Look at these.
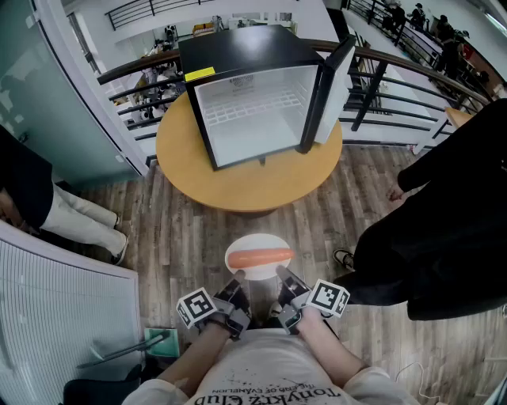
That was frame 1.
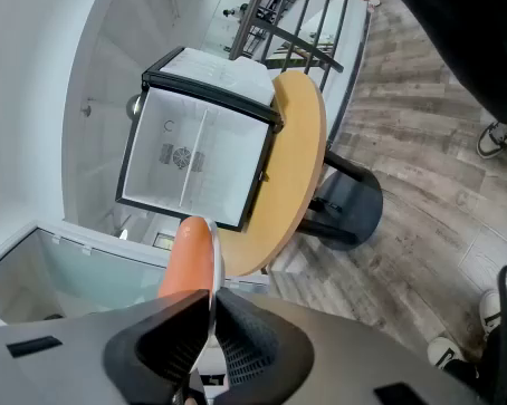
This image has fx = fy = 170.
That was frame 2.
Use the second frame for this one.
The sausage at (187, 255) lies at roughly 0.116 meters from the camera.
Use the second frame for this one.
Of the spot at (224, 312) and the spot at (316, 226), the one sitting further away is the spot at (316, 226).
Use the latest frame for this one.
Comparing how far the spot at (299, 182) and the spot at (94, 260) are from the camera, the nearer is the spot at (299, 182).
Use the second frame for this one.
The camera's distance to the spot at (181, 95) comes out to 0.439 meters.
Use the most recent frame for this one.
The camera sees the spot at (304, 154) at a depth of 0.424 meters.
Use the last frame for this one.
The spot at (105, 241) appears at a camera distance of 1.051 meters.
